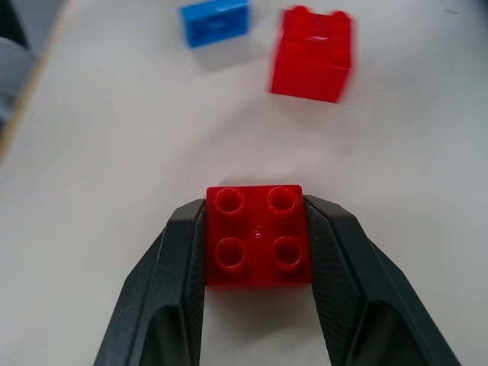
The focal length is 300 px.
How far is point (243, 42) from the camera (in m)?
0.153
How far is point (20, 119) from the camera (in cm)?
13.1
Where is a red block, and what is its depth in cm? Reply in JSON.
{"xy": [256, 247], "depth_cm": 8.7}
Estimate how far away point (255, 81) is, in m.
0.140
